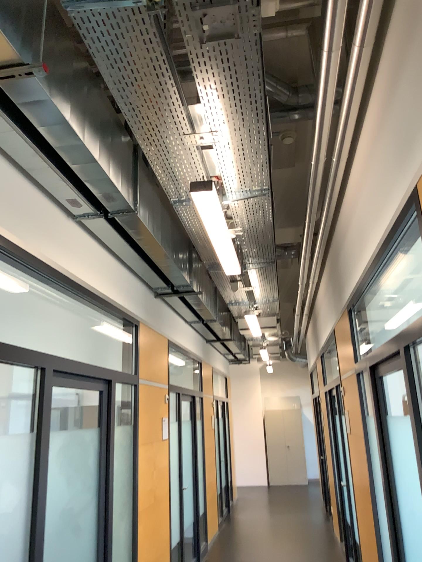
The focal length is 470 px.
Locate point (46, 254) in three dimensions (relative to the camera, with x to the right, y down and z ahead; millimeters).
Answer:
(-899, -112, 2562)

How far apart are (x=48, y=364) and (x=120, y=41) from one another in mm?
1630

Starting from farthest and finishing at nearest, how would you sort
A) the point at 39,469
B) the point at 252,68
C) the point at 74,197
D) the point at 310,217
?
the point at 310,217 > the point at 74,197 > the point at 39,469 > the point at 252,68

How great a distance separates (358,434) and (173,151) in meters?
2.84

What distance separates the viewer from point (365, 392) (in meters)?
3.87

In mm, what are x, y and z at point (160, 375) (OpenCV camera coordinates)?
(-485, 983, 4566)

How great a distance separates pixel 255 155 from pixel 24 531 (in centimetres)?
231

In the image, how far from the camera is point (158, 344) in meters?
4.68

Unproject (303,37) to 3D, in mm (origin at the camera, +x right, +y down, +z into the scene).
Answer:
(557, -1422, 2791)

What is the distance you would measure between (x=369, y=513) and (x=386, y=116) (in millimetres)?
3197

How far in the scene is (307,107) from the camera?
345 cm

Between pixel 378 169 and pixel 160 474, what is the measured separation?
336 centimetres

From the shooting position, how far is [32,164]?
2439 millimetres

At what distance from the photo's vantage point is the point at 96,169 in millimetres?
2383

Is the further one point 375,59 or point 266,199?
point 266,199

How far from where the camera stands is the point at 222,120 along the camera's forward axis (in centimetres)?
242

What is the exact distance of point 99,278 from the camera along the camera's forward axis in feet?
10.7

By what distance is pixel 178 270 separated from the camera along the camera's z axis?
4.85 metres

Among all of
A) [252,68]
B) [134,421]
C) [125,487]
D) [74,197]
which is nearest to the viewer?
[252,68]

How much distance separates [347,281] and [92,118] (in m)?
2.25

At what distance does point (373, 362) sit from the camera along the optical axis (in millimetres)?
2770

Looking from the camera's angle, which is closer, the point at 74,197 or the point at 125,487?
the point at 74,197

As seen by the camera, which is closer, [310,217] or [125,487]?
[125,487]
